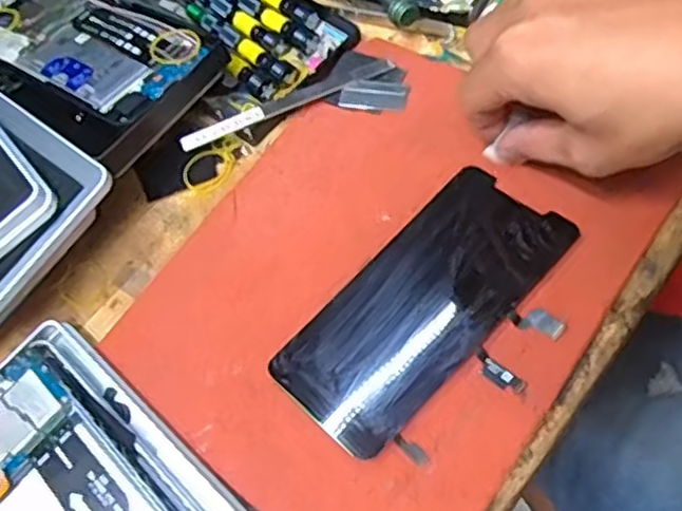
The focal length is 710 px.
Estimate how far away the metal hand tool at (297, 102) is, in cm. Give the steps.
Opposite edges: (180, 146), (390, 61)
Physical size across the line of sight ≈ 13.1 cm
Size in pixels = sqrt((390 - 180)^2 + (146 - 61)^2) = 227 px
Depth = focal length * physical size / size in pixels = 710 * 13.1 / 227 = 41.0 cm
